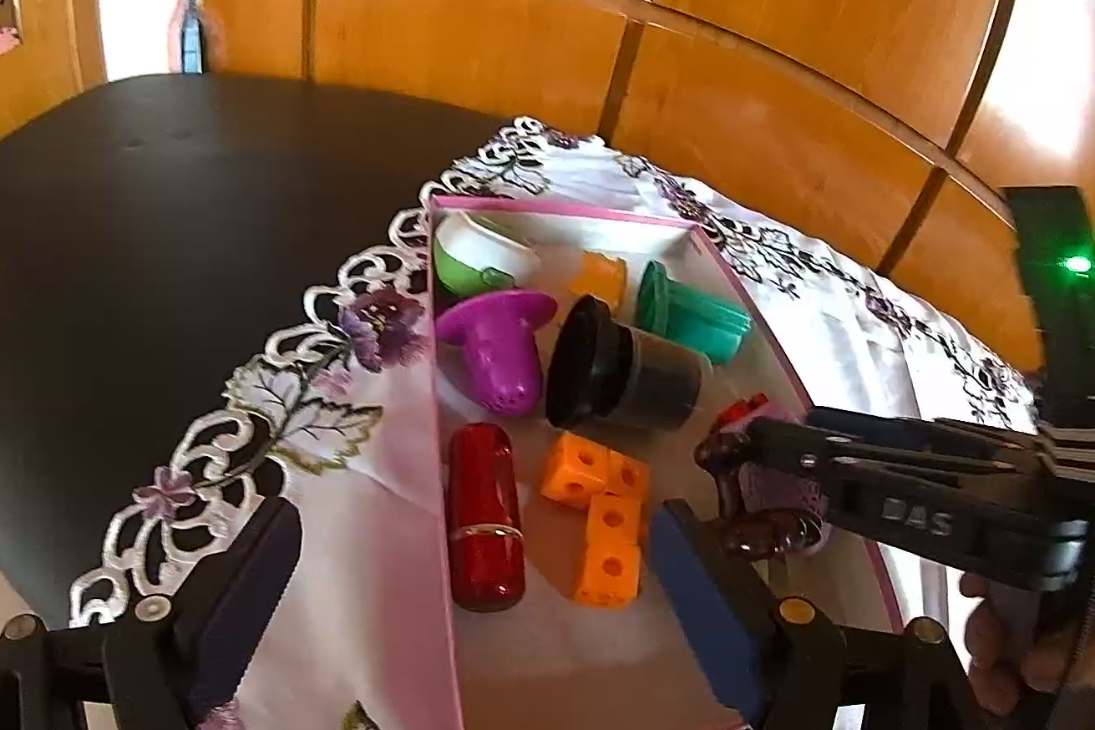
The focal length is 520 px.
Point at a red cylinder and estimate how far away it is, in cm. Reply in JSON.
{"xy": [485, 516], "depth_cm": 17.0}
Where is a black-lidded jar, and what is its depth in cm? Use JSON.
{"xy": [623, 367], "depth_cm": 19.9}
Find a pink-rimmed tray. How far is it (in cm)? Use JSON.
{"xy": [443, 564], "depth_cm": 15.3}
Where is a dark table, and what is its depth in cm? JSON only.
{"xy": [126, 220], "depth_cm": 31.5}
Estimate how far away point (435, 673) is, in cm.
15.2
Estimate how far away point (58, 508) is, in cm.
16.6
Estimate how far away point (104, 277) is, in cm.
27.0
